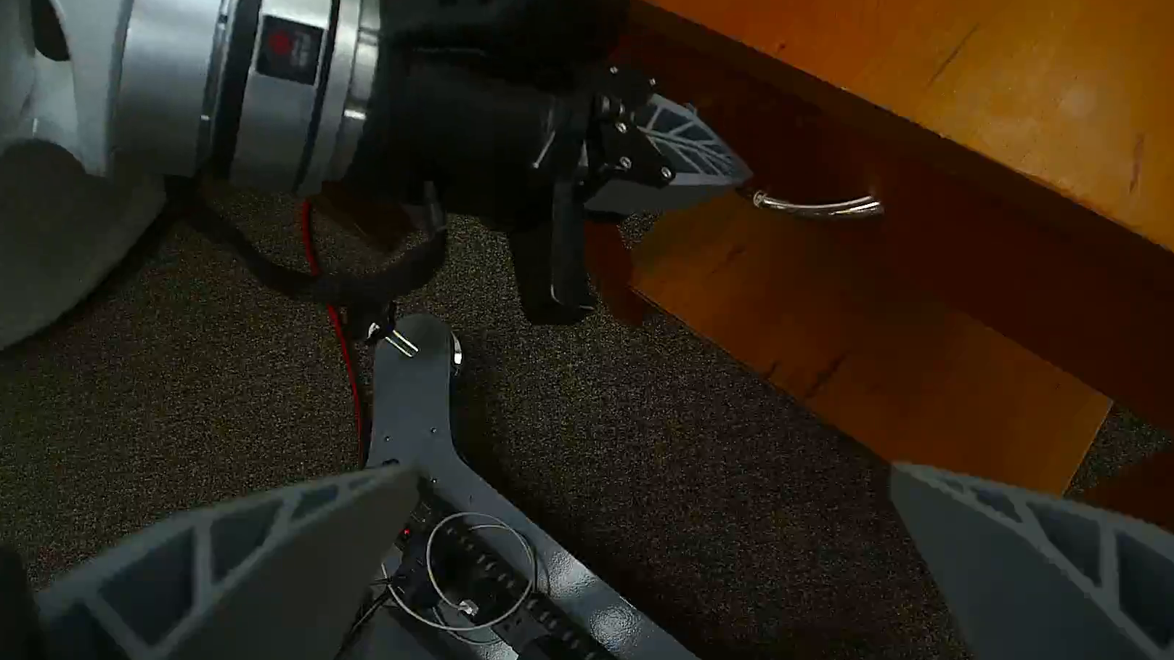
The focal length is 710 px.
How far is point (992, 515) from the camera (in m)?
0.082
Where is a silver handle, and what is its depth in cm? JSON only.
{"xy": [862, 208], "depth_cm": 30.9}
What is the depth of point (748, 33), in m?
0.280
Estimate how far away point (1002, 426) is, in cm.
66.8
